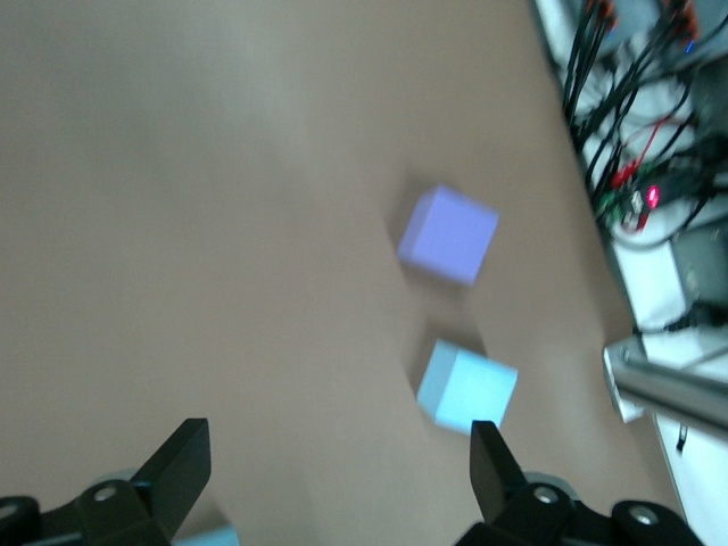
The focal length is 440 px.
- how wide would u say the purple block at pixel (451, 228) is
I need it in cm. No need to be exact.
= 7
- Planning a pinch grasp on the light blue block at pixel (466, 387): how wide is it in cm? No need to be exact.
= 8
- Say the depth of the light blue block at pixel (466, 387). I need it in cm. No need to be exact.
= 38
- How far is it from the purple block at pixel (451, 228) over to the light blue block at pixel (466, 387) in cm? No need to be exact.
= 14
